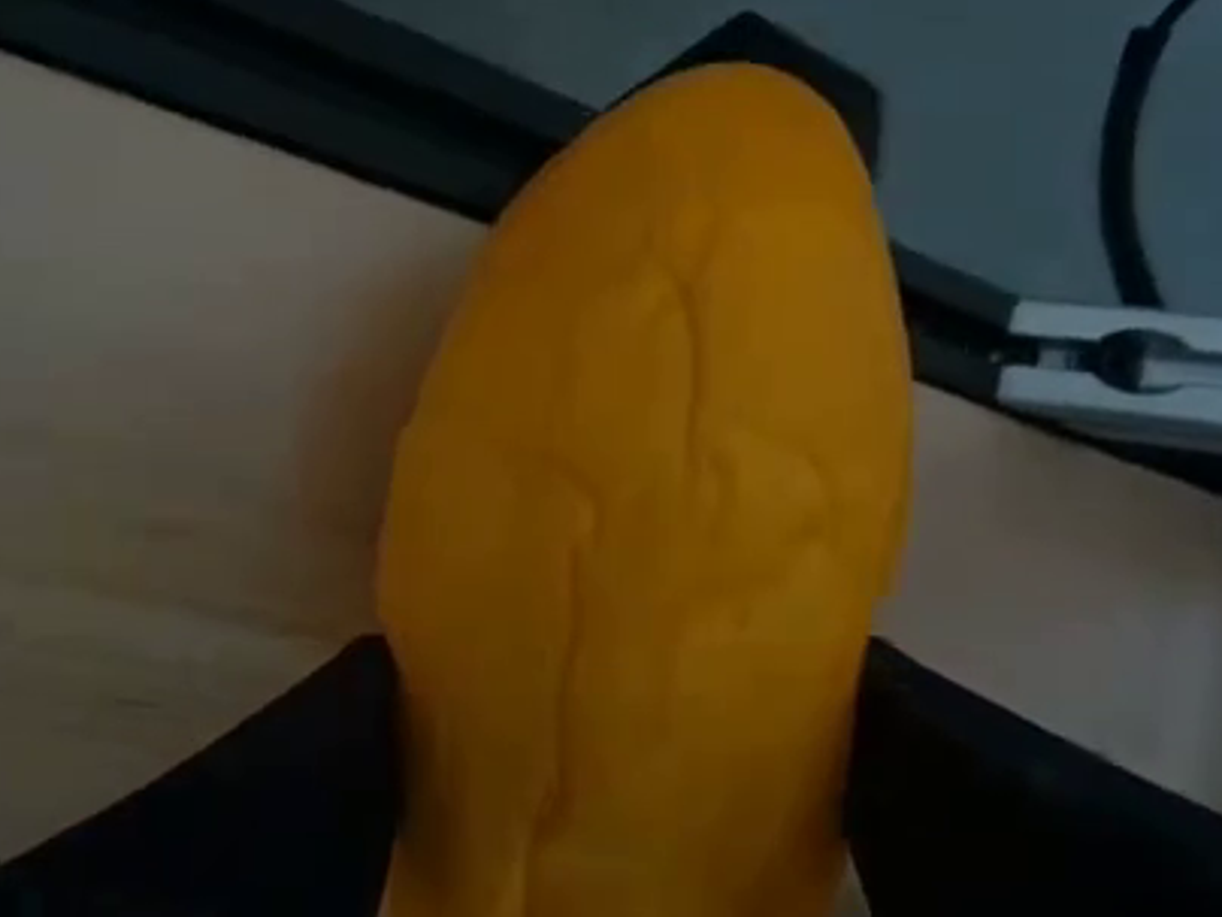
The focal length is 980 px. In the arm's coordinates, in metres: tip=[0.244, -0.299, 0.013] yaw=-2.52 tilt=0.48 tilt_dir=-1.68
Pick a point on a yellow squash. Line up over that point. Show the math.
Yellow squash: at (648, 482)
Where the gripper would land: (628, 690)
Error right in the picture ≈ -0.010 m, after correcting for the viewing angle (in raw pixels, the point is right of the landing spot)
Error up in the picture ≈ 0.022 m
Picture right, in the arm's axes = (cos(yaw), sin(yaw)) = (cos(-2.52), sin(-2.52)) = (-0.813, -0.582)
Picture up, in the arm's axes = (-sin(yaw), cos(yaw)) = (0.582, -0.813)
Move = error right * picture right + error up * picture up = -0.010 * (-0.813, -0.582) + 0.022 * (0.582, -0.813) = (0.021, -0.012) m
New position = tip + move = (0.244, -0.299) + (0.021, -0.012) = (0.265, -0.311) m
Length of the move = sqrt(0.021^2 + (-0.012)^2) = 0.024 m
Lined up before the move (within 0.02 m)? 0.024 >= 0.02, so no
